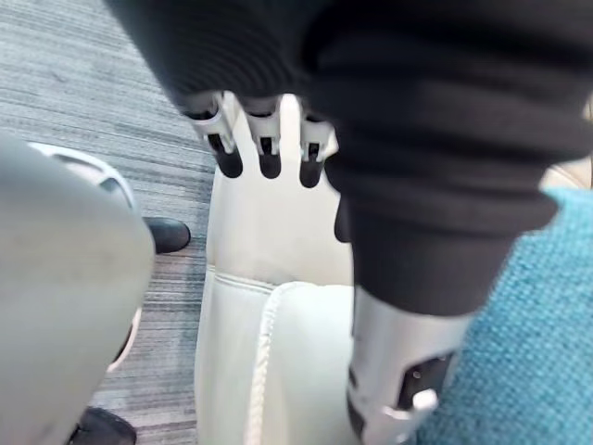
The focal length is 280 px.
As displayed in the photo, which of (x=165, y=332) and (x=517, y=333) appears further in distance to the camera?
(x=165, y=332)

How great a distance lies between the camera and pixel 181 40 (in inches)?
2.54

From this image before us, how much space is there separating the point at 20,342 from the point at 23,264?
0.04 m

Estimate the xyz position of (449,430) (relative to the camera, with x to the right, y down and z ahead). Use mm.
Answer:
(39, 53, 74)

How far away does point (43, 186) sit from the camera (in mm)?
140

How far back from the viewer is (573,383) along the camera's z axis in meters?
0.06

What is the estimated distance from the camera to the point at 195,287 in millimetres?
536

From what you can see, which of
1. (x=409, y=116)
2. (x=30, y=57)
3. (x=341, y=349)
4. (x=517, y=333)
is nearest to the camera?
(x=409, y=116)

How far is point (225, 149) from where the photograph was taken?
0.14 metres

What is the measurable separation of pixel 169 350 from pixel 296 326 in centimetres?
46.8

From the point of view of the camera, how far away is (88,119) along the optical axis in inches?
19.37

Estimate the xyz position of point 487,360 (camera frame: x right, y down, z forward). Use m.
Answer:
(0.049, 0.035, 0.074)

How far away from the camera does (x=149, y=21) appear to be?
0.06 m

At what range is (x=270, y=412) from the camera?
0.12 meters

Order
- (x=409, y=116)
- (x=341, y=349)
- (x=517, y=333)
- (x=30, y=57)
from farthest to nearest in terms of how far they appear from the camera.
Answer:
(x=30, y=57), (x=341, y=349), (x=517, y=333), (x=409, y=116)

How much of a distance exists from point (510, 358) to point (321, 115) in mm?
77

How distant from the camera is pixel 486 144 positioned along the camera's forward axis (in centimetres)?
4.6

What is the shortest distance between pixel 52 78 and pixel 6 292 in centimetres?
55.4

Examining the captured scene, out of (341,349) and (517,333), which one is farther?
(341,349)

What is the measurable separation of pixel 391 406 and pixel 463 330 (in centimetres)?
2.9

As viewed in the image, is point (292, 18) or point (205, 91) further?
point (205, 91)

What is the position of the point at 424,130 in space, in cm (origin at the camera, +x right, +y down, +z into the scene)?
(2.0, -1.7, 4.7)
